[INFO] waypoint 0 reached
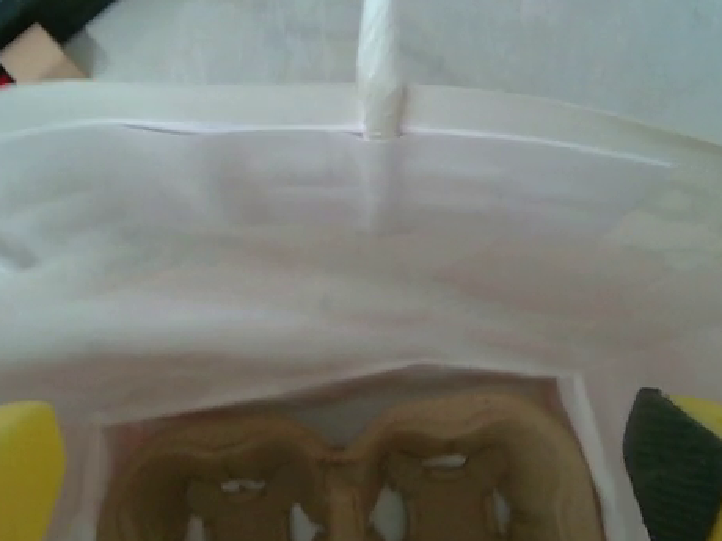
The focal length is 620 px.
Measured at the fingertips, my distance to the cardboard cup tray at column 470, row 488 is 22cm.
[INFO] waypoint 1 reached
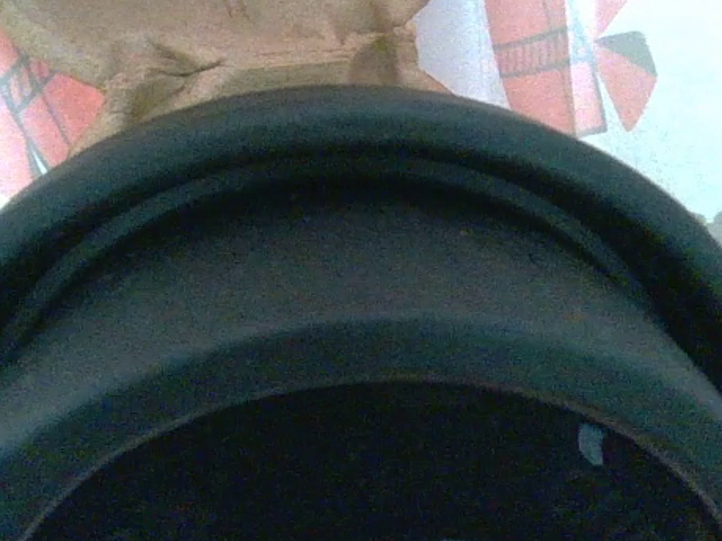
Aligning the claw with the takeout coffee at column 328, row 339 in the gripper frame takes 0cm to the left and 3cm up.
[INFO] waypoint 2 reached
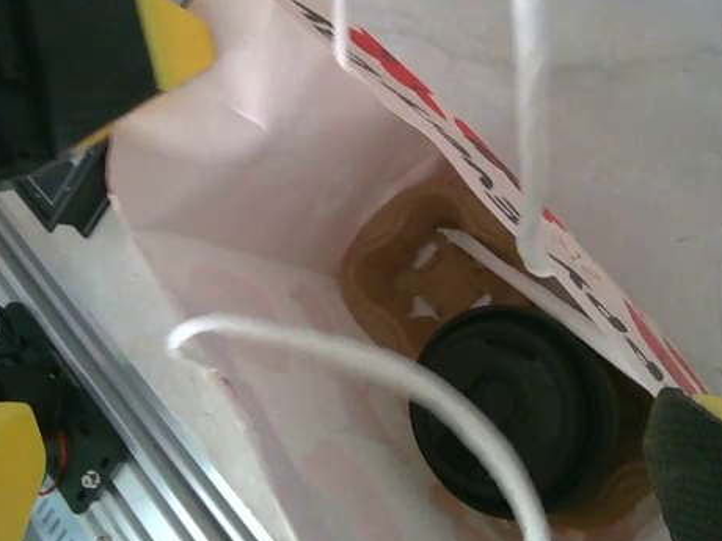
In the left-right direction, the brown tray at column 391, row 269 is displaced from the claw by 3cm to the right.
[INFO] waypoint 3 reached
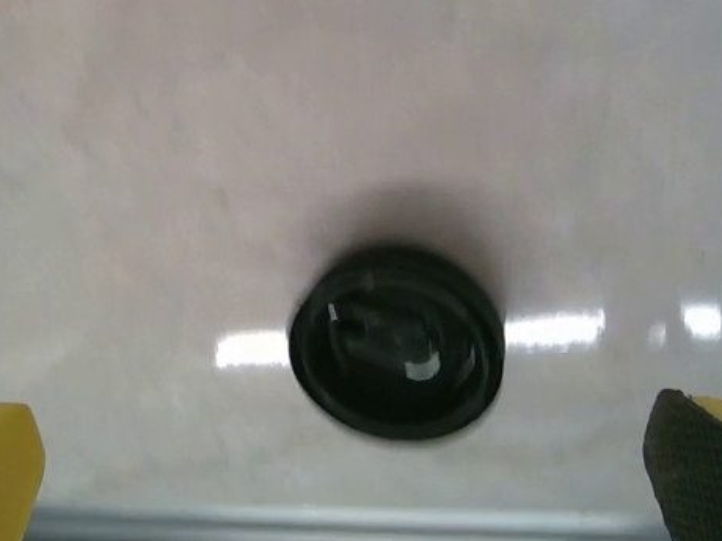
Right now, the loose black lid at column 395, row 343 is 18cm from the gripper tips.
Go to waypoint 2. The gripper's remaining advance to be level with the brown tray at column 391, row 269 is 27cm.
